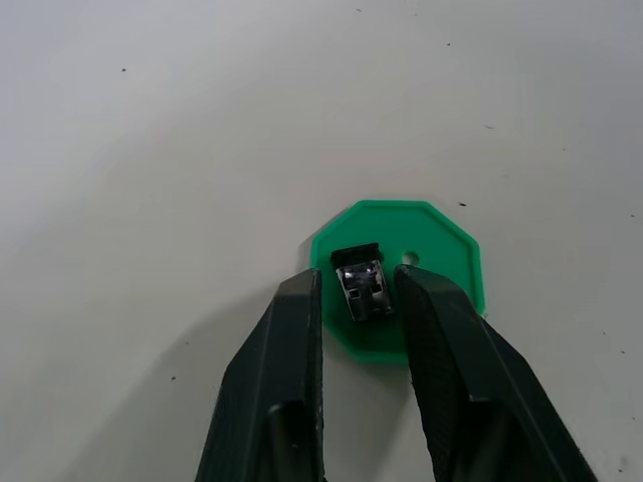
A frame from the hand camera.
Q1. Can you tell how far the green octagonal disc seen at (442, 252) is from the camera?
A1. About 110 millimeters.

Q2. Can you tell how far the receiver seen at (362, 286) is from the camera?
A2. About 105 millimeters.

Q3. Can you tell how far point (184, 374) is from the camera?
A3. About 104 millimeters.

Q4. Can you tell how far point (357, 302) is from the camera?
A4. About 103 millimeters.

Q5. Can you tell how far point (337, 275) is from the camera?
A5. About 109 millimeters.

